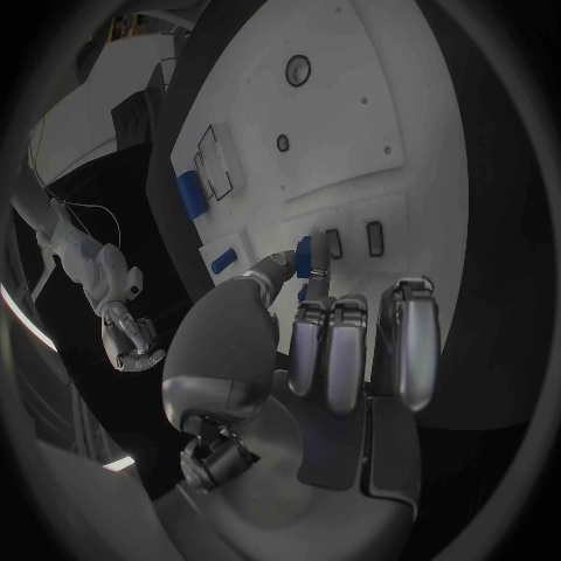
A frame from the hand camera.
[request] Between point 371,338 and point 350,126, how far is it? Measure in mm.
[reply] 169
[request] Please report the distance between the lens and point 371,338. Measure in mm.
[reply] 165
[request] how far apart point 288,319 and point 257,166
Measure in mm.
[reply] 178
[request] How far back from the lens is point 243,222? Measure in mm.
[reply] 205
